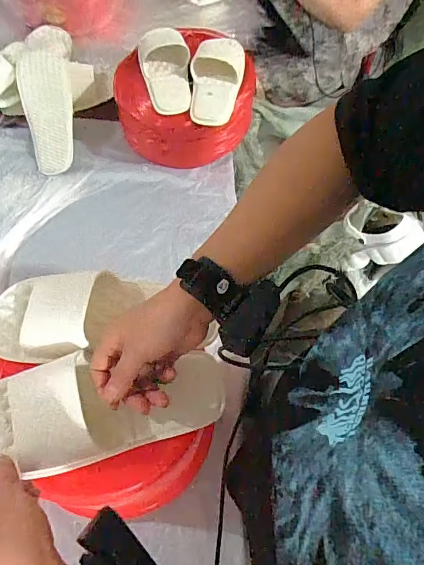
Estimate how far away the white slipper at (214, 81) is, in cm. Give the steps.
Edge pixels: (217, 38), (217, 126)
Actual size across the line of sight ≈ 17.7 cm
Size in the image = 126 - 38 = 88 px
Focal length ≈ 420 px
Depth = focal length · actual size / size in the image = 420 · 17.7 / 88 = 84.5 cm
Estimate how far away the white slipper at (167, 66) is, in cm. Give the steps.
Edge pixels: (156, 28), (179, 114)
Actual size across the line of sight ≈ 18.2 cm
Size in the image = √((179 - 156)² + (114 - 28)²) = 89 px
Depth = focal length · actual size / size in the image = 420 · 18.2 / 89 = 85.9 cm
